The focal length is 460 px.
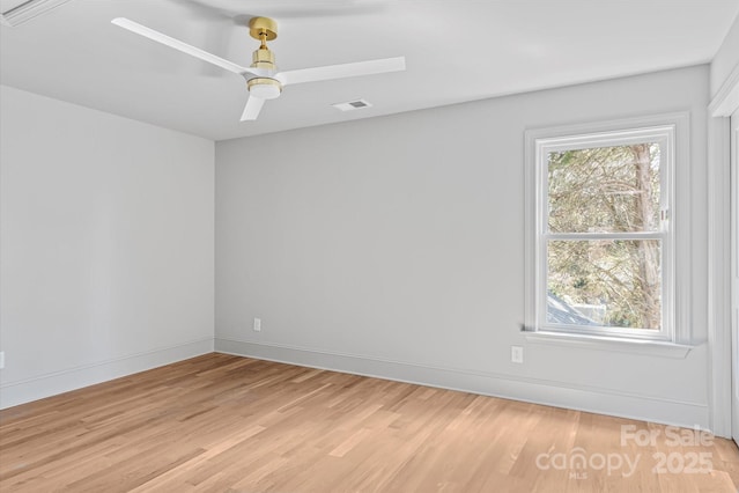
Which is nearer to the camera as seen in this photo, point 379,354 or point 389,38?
point 389,38

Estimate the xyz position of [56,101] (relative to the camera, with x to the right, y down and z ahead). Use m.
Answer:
(-2.51, -1.16, 3.71)

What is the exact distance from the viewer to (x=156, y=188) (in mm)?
4525

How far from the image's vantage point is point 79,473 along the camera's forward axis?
2.44 m

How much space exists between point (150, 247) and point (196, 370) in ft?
4.16

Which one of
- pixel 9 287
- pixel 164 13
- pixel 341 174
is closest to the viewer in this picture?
pixel 164 13

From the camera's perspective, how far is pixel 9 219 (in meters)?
3.45

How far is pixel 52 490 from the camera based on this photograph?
2.28 metres

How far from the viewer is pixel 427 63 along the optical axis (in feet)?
9.66

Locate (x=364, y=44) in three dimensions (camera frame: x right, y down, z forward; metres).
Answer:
(-0.03, -1.15, 2.65)

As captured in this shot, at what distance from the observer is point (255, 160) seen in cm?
489

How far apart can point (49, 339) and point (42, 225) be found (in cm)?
91

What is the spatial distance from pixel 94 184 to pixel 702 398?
486cm

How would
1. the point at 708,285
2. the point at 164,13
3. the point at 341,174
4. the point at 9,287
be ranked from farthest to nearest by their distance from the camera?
1. the point at 341,174
2. the point at 9,287
3. the point at 708,285
4. the point at 164,13

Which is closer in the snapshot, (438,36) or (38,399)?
(438,36)

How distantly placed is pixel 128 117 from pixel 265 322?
7.65 ft

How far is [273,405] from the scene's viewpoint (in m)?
3.48

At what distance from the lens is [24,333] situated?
354 cm

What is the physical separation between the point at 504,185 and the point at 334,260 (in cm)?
172

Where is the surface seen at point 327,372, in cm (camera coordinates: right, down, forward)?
(-39, 118, 435)

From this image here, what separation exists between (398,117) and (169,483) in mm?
3145

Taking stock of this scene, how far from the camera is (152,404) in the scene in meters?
3.49

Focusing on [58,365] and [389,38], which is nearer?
[389,38]
